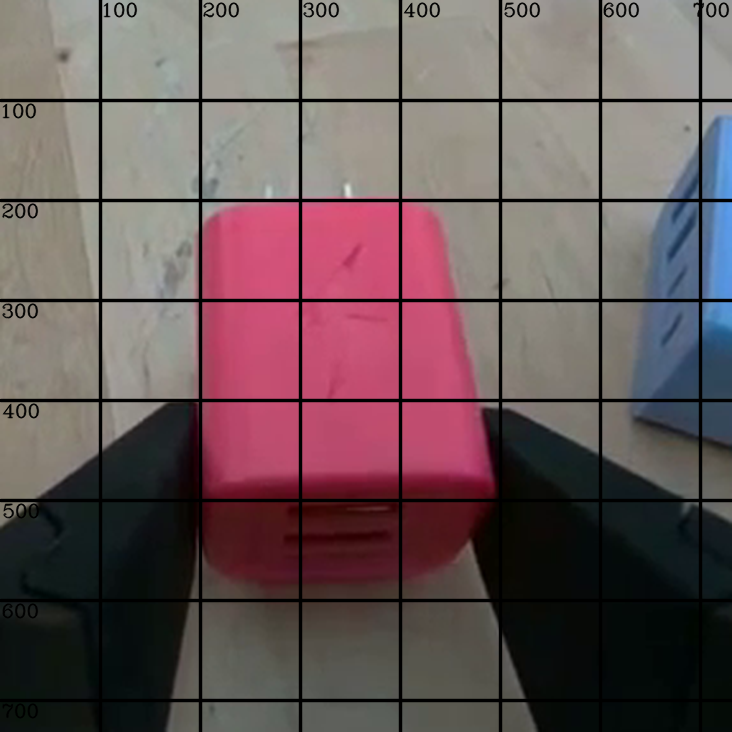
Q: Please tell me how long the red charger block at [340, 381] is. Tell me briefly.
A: About 4.7 cm.
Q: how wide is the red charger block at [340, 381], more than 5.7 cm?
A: Nope
